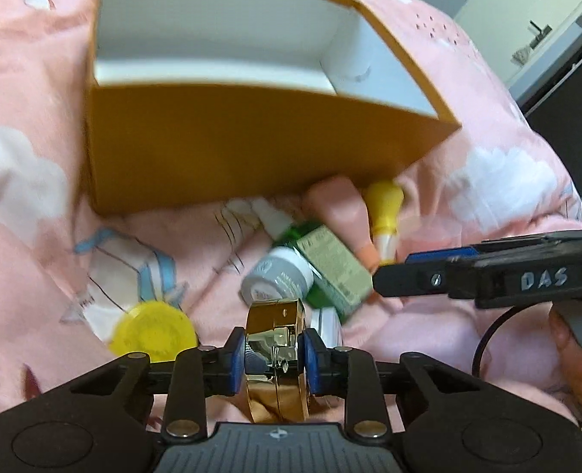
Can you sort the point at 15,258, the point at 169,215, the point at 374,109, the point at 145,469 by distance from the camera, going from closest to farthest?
the point at 145,469
the point at 15,258
the point at 374,109
the point at 169,215

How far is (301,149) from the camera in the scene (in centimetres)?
20.9

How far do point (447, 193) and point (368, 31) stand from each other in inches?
8.22

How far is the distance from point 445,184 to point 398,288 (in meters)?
0.18

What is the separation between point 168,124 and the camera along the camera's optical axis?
14.1 cm

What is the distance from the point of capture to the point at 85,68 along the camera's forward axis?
8.00 inches

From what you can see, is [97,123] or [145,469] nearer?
[145,469]

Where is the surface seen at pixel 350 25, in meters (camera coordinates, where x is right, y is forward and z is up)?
(0.076, 0.333, 0.265)

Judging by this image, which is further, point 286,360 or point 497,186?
point 497,186

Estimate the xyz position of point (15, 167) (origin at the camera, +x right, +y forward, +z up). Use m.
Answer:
(-0.153, 0.126, 0.043)

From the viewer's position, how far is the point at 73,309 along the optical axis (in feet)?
0.46

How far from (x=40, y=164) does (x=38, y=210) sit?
0.096ft

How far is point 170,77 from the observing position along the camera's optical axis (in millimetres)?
268

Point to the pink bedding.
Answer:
[10, 101]

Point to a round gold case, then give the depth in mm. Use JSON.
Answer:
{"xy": [276, 350], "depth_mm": 126}

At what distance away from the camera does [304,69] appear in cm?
36.9

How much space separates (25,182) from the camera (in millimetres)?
132

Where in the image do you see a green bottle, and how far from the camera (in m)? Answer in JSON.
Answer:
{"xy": [328, 264], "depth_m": 0.227}

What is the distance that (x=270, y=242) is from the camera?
0.803ft

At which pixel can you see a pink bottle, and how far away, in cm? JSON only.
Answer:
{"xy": [341, 212], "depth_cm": 25.1}

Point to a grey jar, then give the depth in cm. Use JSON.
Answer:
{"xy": [278, 275], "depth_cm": 19.9}

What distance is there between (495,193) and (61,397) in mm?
366

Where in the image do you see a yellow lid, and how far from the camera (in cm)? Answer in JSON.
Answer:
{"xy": [154, 328], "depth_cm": 16.7}
